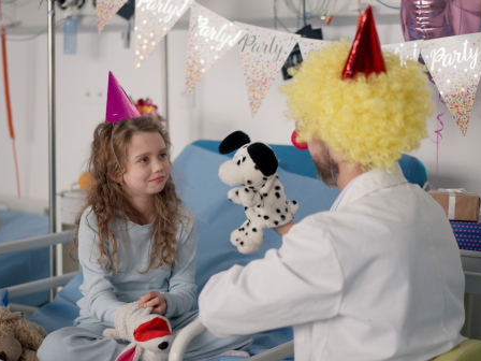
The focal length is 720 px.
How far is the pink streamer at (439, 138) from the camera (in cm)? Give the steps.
Endpoints: (441, 95), (434, 172)
Actual size ≈ 25.6 cm
Size in pixels = √((441 - 434)² + (172 - 95)²) = 77 px
Distance = focal length × actual size / size in pixels = 720 × 25.6 / 77 = 239.4 cm
